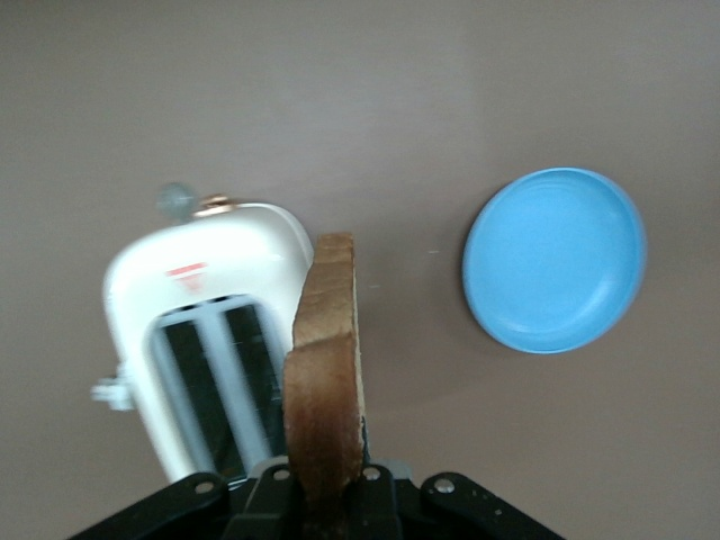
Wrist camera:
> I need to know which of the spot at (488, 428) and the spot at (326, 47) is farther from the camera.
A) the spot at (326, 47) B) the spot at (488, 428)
B)
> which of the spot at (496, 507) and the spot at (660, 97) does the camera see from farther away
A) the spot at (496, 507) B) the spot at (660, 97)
B)
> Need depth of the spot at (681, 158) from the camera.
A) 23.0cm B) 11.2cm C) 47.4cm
C)
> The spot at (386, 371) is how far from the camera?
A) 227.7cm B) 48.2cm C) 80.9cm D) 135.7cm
B)
